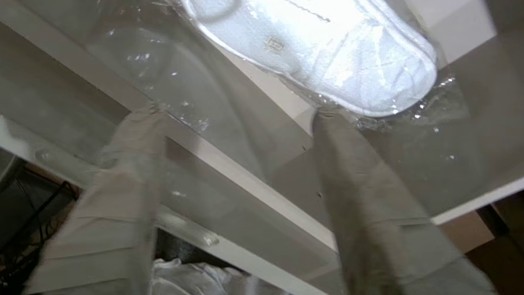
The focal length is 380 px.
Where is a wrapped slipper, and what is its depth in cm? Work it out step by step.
Pixel: (329, 48)
Edge pixels: (193, 23), (408, 23)
Size in pixels = 408 − 193 = 215 px
Actual size ≈ 18.2 cm
Depth = focal length × actual size / size in pixels = 380 × 18.2 / 215 = 32.2 cm
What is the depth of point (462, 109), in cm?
36.1
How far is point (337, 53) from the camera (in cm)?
33.2
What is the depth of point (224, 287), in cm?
79.2
